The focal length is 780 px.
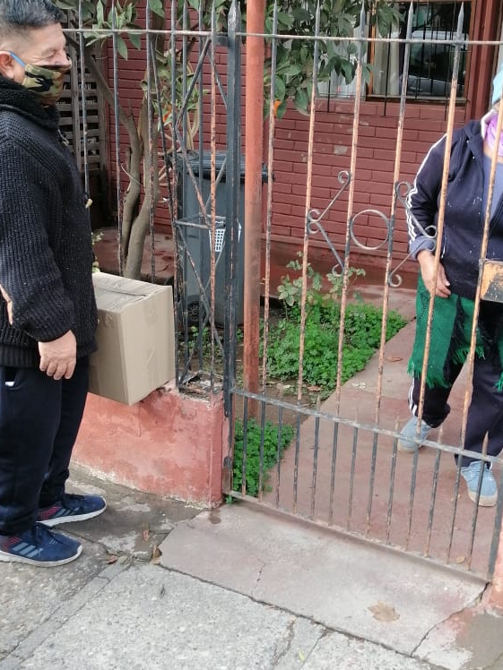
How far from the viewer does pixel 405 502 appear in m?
3.30

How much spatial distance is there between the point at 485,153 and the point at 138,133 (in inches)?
89.9

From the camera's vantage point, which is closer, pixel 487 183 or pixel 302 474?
pixel 487 183

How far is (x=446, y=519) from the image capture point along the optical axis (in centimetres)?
320

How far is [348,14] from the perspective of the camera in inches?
180

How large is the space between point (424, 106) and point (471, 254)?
3.33 metres

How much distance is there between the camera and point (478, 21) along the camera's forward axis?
5553 mm

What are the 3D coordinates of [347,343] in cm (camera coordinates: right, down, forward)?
(60, 5, 481)

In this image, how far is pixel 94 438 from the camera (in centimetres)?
351

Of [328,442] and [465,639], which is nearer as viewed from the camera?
[465,639]

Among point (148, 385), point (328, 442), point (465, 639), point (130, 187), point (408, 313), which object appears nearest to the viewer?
point (465, 639)

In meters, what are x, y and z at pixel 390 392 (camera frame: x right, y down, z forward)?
(0.78, 0.32, 4.30)

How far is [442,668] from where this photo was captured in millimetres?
2452

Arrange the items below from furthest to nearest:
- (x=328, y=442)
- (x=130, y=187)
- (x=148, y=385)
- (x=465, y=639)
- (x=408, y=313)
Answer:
(x=408, y=313) > (x=130, y=187) > (x=328, y=442) > (x=148, y=385) > (x=465, y=639)

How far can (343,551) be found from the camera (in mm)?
3014

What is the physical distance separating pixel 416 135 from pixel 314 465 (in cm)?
370

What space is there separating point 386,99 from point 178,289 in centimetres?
348

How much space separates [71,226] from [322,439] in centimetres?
177

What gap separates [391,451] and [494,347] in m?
0.83

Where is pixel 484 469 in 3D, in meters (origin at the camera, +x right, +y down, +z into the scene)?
(0.94, 0.54, 3.09)

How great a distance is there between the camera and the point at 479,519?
3.18 m

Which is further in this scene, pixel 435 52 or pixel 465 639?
pixel 435 52

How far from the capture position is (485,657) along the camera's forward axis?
2.49 metres
